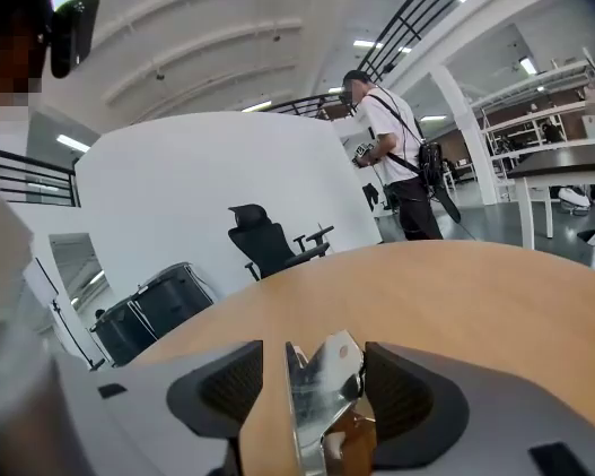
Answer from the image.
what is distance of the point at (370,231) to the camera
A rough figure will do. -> 2.5 meters
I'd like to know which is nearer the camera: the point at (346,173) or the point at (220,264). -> the point at (220,264)
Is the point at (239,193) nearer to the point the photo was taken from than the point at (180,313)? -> no
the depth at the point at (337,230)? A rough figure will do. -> 2.4 meters
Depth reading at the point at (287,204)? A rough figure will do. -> 2.3 meters
